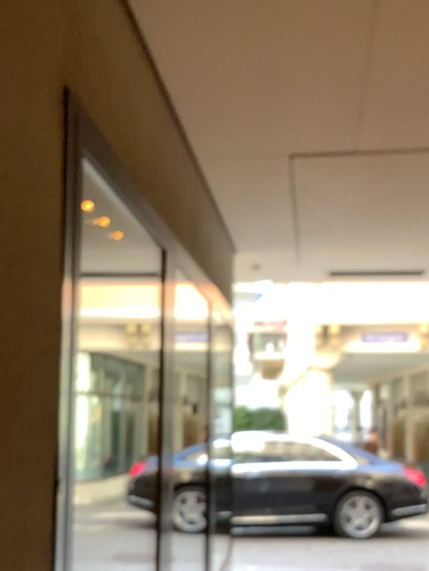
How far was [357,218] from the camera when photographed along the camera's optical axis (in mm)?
4948

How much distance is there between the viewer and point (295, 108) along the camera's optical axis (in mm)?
3135

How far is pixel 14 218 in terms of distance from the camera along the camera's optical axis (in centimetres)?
153

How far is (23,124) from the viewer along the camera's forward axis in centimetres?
158

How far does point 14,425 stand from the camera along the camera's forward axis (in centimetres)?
151

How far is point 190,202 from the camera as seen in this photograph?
11.9ft

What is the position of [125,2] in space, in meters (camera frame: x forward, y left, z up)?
(2.40, 0.24, 0.74)

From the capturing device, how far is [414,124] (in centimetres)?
329

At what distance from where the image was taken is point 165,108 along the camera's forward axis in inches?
123

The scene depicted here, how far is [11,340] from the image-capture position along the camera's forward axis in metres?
1.49
